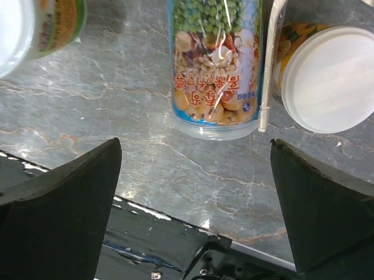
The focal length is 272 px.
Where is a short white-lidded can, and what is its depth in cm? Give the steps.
Location: (335, 79)
Opposite edges: (327, 133), (336, 26)
Apparent size = sqrt((336 - 327)**2 + (133 - 26)**2) = 107 px
True size ~ 6.5 cm
Distance from the camera = focal length * true size / apparent size = 272 * 6.5 / 107 = 16.5 cm
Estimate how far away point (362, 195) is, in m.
0.077
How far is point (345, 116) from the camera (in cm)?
16.9
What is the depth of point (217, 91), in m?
0.166
